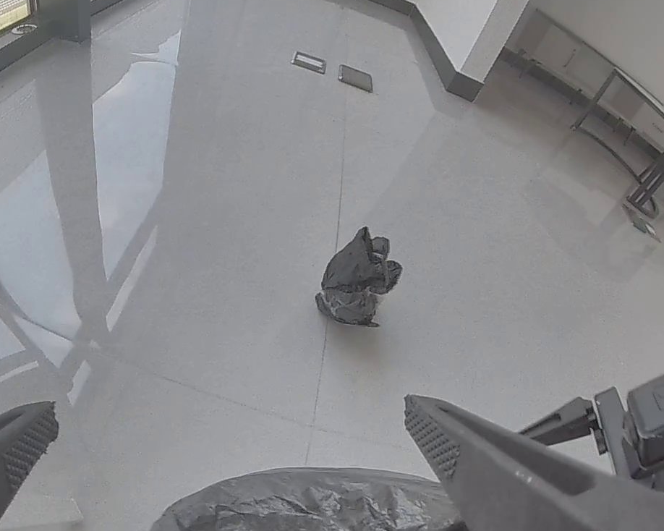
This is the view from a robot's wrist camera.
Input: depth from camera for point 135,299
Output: 48.1 centimetres
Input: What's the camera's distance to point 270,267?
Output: 61.3 centimetres
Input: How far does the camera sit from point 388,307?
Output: 66.8 centimetres
